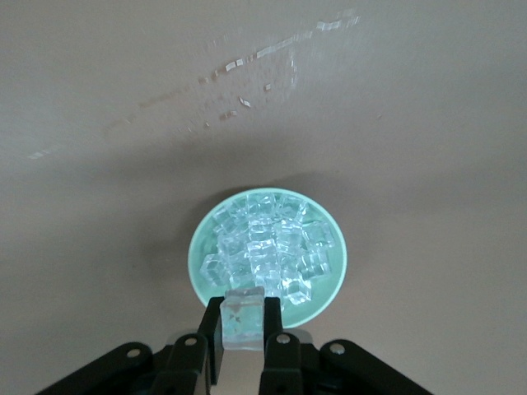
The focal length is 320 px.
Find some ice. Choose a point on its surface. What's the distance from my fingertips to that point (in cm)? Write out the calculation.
Where the fingertips would meet: at (244, 314), depth ≈ 16.4 cm
Ice: at (242, 306), depth ≈ 14.2 cm
Ahead = object depth − fingertip depth = 14.2 − 16.4 = -2.2 cm
Right of the fingertips ≈ 0.1 cm
Down from the fingertips ≈ -1.2 cm
Straight-line distance = √(ahead² + right² + down²) = √((-2.2)² + 0.1² + (-1.2)²) = 2.5 cm
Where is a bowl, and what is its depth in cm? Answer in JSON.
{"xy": [324, 287], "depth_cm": 28.4}
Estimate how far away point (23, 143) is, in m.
0.288
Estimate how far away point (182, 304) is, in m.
0.340
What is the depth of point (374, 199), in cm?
31.5
